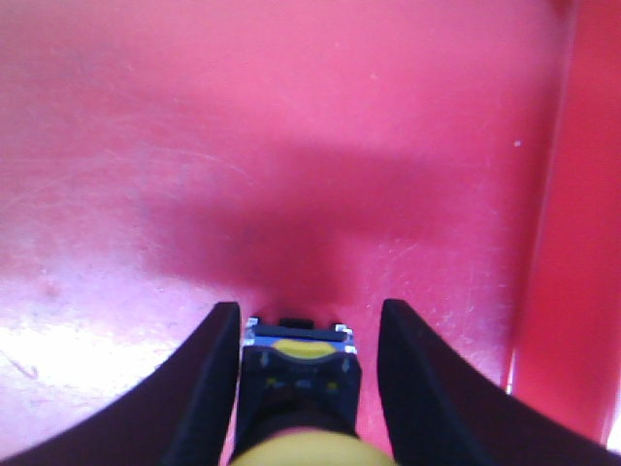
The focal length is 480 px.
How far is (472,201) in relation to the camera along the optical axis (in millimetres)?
154

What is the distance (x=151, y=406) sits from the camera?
0.074 meters

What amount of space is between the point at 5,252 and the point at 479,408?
0.482 ft

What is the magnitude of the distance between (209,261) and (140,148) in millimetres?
42

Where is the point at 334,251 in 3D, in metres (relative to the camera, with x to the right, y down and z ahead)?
(0.007, 0.010, 0.155)

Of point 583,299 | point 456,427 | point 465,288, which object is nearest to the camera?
point 456,427

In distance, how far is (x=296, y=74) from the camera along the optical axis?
5.89 inches

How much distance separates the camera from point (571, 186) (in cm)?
14.5

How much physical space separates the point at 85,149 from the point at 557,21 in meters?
0.151

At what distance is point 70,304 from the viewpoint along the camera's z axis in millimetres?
155

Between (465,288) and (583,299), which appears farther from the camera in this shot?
(465,288)

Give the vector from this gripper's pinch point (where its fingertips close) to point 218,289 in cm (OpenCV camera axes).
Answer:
(-3.0, -0.7, 3.5)

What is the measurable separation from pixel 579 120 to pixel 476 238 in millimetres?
46

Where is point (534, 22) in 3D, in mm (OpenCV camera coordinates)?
(68, -61, 148)

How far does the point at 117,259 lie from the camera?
0.154 m

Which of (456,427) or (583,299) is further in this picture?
(583,299)

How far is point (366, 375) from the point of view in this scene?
0.525ft

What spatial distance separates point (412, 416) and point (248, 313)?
92 mm

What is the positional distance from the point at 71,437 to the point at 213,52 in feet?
0.378

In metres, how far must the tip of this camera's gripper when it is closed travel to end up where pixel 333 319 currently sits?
0.028

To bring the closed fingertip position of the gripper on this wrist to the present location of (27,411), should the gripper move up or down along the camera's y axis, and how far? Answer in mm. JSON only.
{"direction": "down", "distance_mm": 33}

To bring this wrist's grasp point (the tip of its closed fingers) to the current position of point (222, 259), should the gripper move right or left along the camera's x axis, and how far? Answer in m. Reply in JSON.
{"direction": "left", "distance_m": 0.029}

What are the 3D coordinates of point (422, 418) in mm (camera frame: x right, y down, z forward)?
(16, 29, 70)

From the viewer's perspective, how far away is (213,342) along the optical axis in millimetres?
97

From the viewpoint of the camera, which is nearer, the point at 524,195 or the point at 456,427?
the point at 456,427

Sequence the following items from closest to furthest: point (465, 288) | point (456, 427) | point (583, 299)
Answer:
point (456, 427)
point (583, 299)
point (465, 288)

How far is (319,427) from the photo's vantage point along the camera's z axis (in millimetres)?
104
